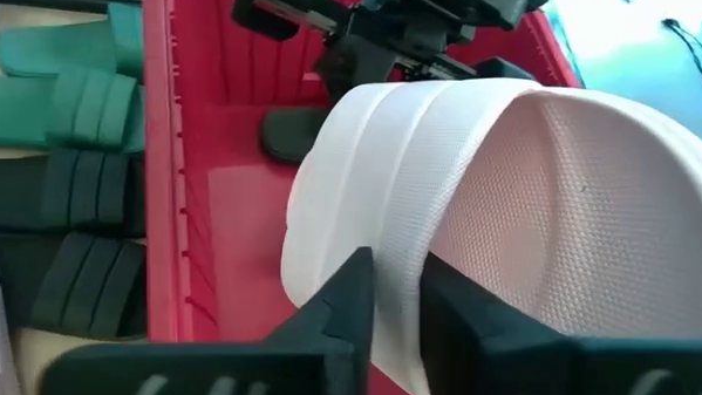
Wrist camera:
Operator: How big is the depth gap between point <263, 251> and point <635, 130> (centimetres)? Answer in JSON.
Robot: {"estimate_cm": 35}
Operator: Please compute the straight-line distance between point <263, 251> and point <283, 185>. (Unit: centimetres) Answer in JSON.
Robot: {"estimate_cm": 9}
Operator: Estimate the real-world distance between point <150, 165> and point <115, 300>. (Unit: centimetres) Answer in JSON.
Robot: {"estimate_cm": 17}
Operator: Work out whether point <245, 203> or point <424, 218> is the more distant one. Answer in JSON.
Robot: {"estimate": "point <245, 203>"}
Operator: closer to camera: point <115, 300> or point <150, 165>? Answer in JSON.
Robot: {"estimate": "point <150, 165>"}
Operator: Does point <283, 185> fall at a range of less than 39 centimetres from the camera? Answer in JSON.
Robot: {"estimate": false}
